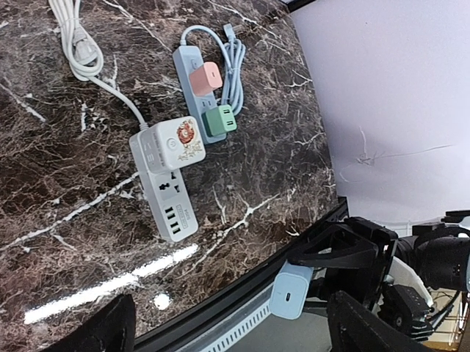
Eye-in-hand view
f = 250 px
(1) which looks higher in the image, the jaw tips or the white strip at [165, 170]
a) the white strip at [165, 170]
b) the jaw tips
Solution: a
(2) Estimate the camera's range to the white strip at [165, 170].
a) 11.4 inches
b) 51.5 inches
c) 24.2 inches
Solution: a
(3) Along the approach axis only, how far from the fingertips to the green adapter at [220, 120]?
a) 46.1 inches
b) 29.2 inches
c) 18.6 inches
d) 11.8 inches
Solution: d
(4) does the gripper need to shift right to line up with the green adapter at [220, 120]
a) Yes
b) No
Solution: b
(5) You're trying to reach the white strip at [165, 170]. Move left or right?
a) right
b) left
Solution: b
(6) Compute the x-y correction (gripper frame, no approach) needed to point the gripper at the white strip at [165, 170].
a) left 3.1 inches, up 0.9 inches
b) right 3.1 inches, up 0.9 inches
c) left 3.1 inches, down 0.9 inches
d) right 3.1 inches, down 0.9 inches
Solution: c
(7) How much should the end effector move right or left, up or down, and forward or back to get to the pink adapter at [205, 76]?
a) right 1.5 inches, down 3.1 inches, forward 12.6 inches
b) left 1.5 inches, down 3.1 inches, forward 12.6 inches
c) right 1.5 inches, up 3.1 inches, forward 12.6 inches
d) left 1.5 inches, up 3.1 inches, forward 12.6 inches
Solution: d
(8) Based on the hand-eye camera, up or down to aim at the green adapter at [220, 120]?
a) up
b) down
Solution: a
